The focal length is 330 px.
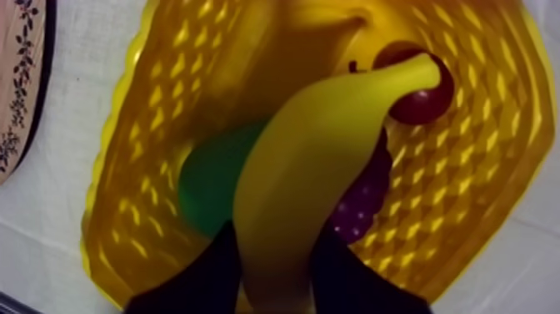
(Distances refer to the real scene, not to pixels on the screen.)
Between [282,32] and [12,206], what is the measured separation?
0.282 metres

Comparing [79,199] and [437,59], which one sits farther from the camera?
[79,199]

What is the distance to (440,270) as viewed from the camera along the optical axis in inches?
6.27

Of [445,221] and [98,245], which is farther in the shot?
[445,221]

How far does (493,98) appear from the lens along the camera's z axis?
15.1 centimetres

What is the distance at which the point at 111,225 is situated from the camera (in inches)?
5.24

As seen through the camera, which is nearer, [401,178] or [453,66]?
[453,66]

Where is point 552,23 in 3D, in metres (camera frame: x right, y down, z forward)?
(0.219, -0.111, 0.185)

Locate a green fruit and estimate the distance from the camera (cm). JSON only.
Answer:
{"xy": [209, 179], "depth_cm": 16.3}

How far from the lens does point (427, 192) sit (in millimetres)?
188

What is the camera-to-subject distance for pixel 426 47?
0.596 feet

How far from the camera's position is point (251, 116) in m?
0.202

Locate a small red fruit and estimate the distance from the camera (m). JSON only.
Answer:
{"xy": [420, 100], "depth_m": 0.171}

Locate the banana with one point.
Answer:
(317, 159)

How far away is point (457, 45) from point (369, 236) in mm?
136

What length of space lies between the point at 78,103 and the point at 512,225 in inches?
15.52

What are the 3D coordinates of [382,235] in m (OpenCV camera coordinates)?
(0.063, 0.052, 0.207)

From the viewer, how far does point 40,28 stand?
5.99 inches

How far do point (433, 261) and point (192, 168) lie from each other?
0.483 ft

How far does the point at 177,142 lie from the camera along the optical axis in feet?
0.602
